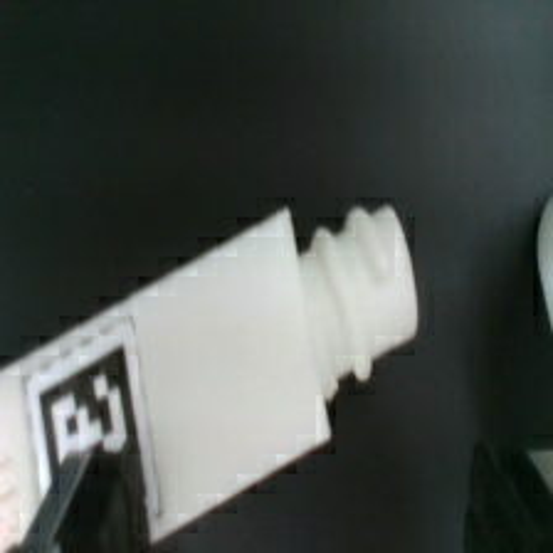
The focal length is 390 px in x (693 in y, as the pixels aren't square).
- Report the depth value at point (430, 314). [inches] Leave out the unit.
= 4.5
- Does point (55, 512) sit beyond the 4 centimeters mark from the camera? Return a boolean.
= true
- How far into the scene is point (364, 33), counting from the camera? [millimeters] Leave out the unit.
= 124
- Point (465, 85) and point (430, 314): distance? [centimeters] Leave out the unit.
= 4.2
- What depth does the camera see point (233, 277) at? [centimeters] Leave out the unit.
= 8.8
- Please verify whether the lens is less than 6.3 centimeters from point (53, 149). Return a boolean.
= false
